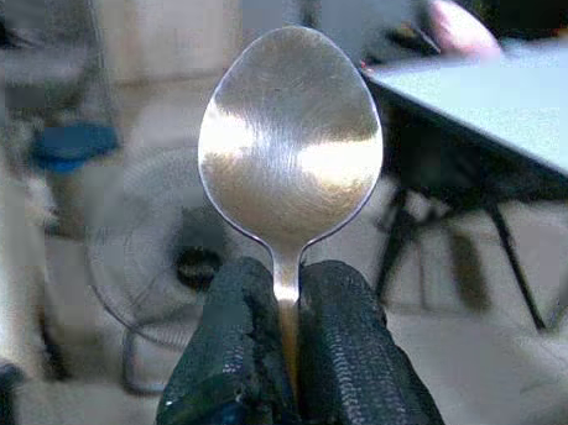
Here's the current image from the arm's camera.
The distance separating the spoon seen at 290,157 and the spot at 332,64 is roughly 25 millimeters.
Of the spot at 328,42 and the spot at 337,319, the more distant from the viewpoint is the spot at 328,42.
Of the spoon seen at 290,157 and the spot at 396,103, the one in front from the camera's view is the spoon seen at 290,157.
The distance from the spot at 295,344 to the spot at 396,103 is 614 millimeters.
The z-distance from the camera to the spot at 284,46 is 123 millimeters.
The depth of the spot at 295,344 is 83 millimeters.
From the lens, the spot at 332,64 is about 122 millimeters away.
